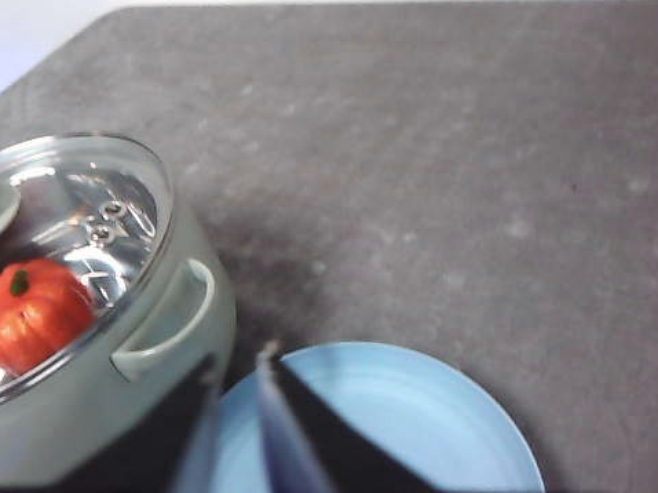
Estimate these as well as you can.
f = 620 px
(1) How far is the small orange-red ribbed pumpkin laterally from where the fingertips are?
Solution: 13.3 cm to the left.
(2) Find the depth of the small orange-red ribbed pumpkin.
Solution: 39.4 cm.
